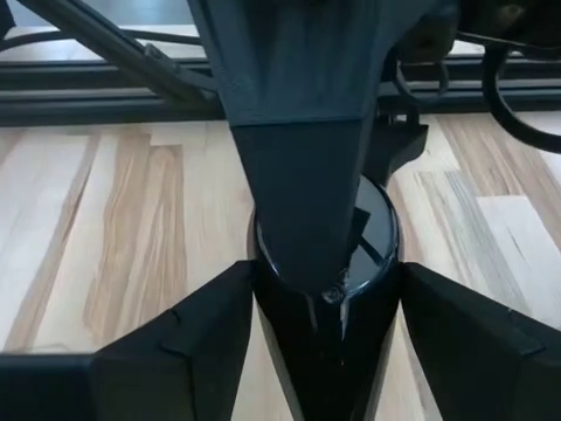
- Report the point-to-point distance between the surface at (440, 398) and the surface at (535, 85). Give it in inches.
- Roughly 15.6in in a straight line.
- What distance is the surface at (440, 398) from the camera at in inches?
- About 3.3in.
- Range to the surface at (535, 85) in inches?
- It's roughly 14.5in from the lens.
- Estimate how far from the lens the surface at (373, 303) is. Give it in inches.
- About 3.8in.
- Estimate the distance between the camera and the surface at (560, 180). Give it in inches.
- 12.2in, roughly.
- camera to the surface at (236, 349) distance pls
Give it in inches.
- It's about 3.4in away.
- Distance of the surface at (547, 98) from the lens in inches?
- I'd estimate 14.2in.
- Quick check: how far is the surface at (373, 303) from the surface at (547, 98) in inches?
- Somewhere around 15.0in.
